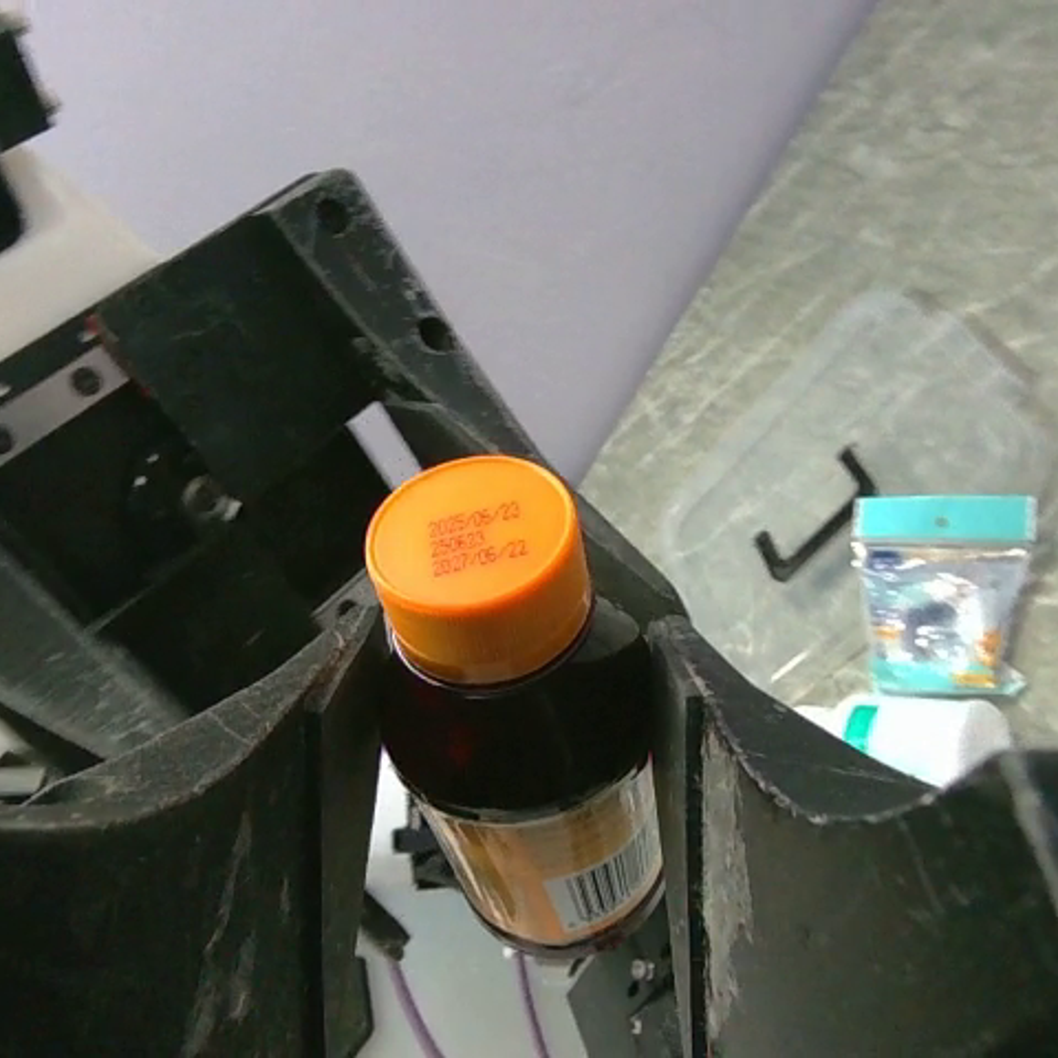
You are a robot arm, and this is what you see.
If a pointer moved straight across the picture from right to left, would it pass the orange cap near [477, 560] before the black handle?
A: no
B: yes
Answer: A
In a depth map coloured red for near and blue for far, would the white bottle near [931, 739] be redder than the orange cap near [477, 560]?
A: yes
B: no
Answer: B
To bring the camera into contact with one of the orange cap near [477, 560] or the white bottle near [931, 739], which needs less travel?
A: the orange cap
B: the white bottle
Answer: A
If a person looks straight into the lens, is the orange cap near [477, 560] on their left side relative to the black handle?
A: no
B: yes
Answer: A
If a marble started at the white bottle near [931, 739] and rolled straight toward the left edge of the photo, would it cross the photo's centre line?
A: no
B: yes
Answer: B
